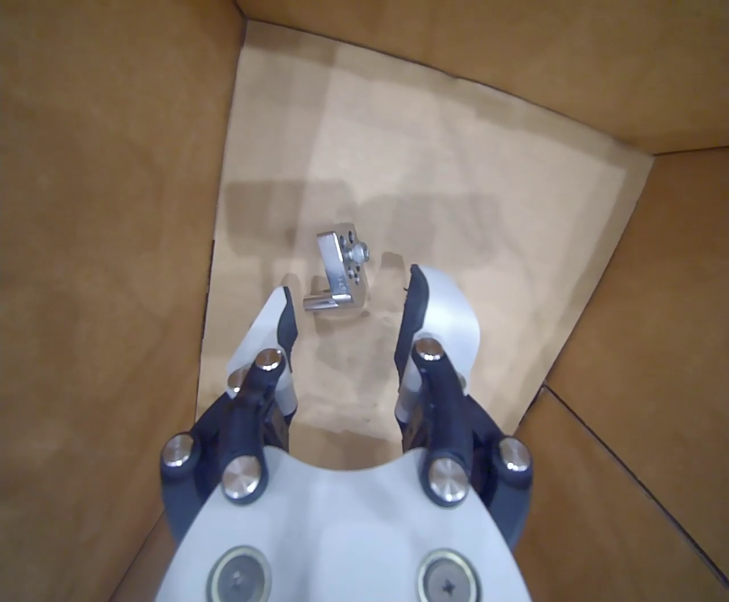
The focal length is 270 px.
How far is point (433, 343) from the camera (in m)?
0.09
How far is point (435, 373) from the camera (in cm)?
8.1
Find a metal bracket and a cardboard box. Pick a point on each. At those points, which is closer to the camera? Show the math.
Metal bracket: at (342, 272), depth ≈ 12.7 cm
Cardboard box: at (113, 170), depth ≈ 7.9 cm
Comparison: 7.9 < 12.7
Answer: cardboard box
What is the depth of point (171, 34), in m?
0.08
